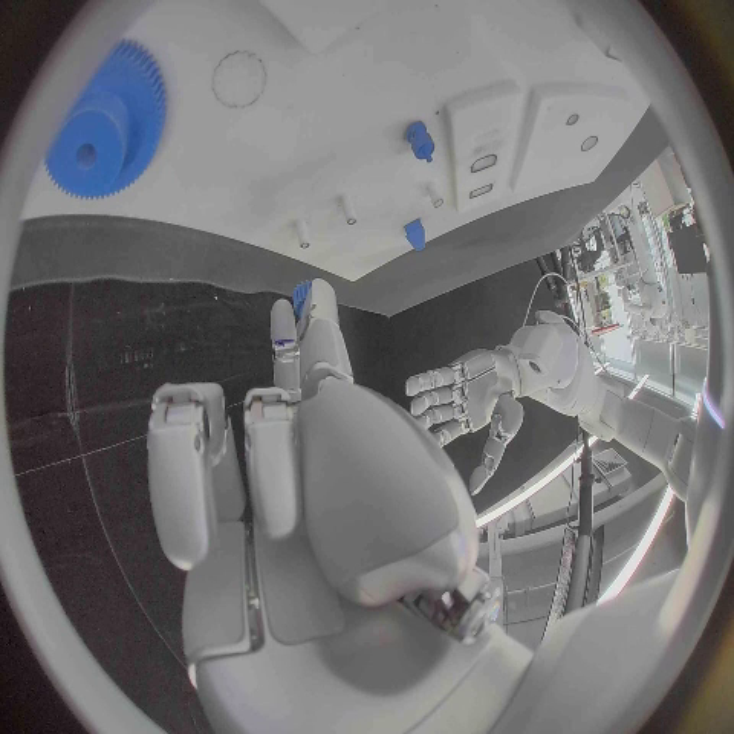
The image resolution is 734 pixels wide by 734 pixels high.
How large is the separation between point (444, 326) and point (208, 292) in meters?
0.926

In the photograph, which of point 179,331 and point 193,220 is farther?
point 179,331

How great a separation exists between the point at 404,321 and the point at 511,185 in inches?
30.81

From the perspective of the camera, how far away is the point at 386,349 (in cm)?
96.6

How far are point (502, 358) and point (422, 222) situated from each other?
177mm

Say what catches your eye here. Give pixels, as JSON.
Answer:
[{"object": "gear", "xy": [103, 136]}]

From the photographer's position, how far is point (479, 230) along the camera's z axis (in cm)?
26.1

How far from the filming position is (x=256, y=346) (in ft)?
2.051

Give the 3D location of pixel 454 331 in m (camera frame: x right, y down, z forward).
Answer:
(0.439, -0.134, 0.892)

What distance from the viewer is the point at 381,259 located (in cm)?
27.3

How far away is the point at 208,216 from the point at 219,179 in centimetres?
2.9

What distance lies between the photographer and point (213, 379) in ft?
1.654

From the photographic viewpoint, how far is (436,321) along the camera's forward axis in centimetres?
90.2

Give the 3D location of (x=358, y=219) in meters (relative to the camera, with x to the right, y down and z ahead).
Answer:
(-0.002, -0.114, 0.179)

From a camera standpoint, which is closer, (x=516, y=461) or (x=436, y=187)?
(x=436, y=187)

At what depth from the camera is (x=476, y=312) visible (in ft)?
2.824

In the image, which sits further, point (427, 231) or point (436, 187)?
point (427, 231)

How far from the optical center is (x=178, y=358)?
42.7 centimetres
